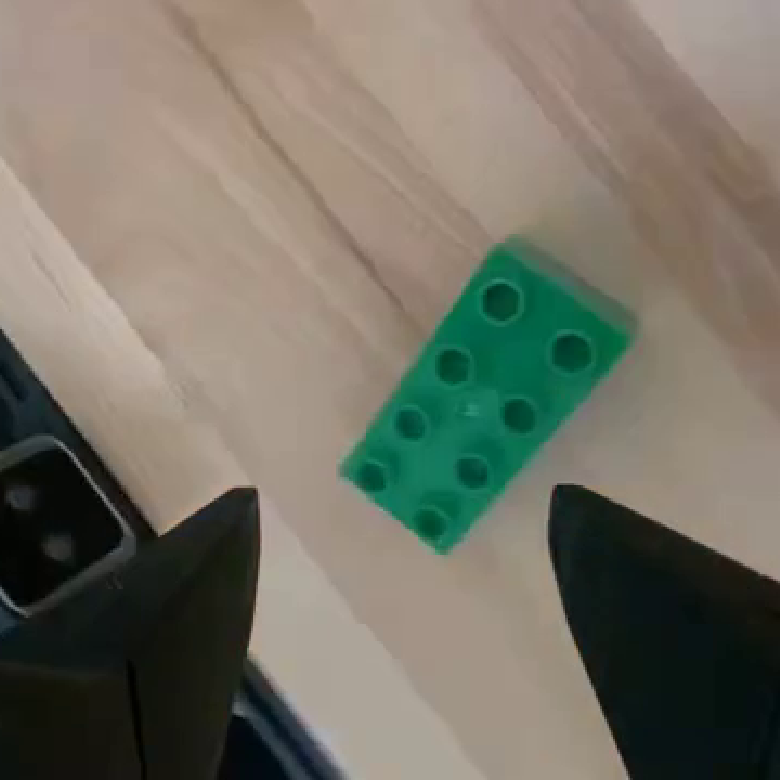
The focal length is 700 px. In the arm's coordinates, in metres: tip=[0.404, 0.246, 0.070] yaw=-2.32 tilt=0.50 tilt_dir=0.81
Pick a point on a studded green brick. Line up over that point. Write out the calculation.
Studded green brick: pixel (488, 395)
Spot straight below the gripper: (488, 417)
Error right in the picture ≈ -0.001 m
Error up in the picture ≈ 0.005 m
Picture right, in the arm's axes = (cos(yaw), sin(yaw)) = (cos(-2.32), sin(-2.32)) = (-0.681, -0.732)
Picture up, in the arm's axes = (-sin(yaw), cos(yaw)) = (0.732, -0.681)
Move = error right × picture right + error up × picture up = -0.001 × (-0.681, -0.732) + 0.005 × (0.732, -0.681) = (0.004, -0.003) m
Goal = tip + move = (0.404, 0.246) + (0.004, -0.003) = (0.408, 0.243) m
Length of the move = √(0.004² + (-0.003)²) = 0.005 m
Lined up before the move (within 0.02 m)? 0.005 < 0.02, so yes
